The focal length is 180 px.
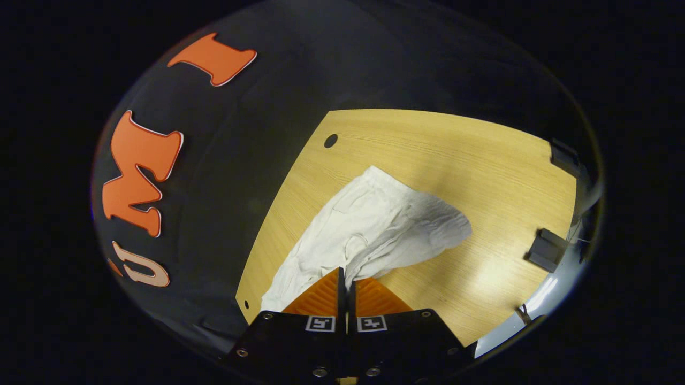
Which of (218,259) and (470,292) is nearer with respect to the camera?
(470,292)

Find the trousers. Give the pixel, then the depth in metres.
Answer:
[374,224], 0.296 metres

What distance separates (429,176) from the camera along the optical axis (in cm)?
27.6

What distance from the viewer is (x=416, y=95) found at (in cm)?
57.2

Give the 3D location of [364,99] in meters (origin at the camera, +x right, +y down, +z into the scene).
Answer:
(0.089, -0.463, 0.611)

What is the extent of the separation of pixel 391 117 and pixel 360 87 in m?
0.323

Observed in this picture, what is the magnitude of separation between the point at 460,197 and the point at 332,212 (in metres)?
0.255

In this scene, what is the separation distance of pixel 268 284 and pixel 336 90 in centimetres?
86.4

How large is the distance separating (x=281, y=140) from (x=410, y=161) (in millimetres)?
449

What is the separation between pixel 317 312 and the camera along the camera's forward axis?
0.245 ft

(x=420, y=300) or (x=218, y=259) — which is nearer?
(x=420, y=300)

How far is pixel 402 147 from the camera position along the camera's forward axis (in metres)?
0.338

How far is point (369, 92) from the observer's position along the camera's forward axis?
58.3 cm

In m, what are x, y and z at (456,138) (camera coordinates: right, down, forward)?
(0.217, -0.127, 0.259)

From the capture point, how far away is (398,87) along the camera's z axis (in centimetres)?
55.2

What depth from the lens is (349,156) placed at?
17.09 inches

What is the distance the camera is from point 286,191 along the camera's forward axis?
587 mm

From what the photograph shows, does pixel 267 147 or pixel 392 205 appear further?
pixel 267 147
